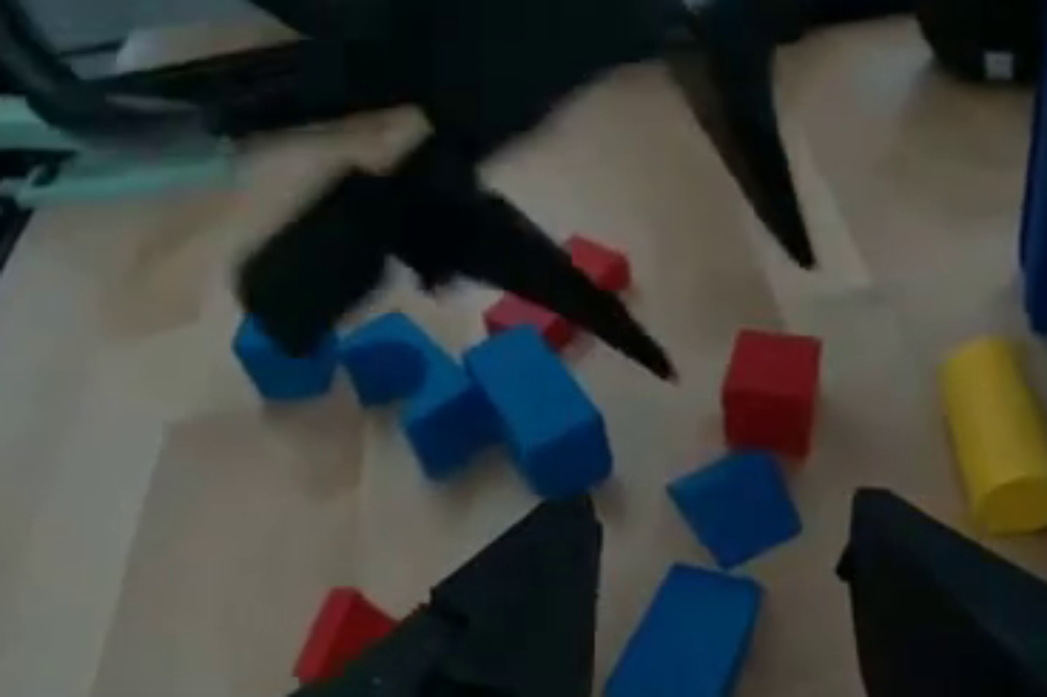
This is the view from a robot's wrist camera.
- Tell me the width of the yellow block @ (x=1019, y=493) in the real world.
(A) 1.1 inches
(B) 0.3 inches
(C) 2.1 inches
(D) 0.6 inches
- A
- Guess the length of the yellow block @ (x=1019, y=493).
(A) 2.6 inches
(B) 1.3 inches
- A
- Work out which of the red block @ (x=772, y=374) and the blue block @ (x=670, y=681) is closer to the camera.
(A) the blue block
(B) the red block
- A
